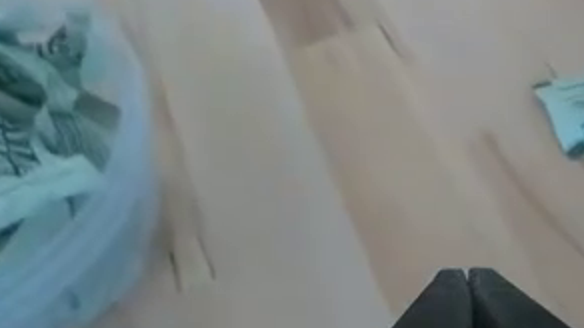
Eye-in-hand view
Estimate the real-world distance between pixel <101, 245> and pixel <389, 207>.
8.6 cm
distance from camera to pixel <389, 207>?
20.2 cm
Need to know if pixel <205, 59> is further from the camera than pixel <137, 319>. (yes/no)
yes
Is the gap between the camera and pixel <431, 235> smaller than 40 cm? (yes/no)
yes
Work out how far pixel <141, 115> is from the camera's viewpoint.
17.1 cm
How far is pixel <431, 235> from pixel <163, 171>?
9.1 cm
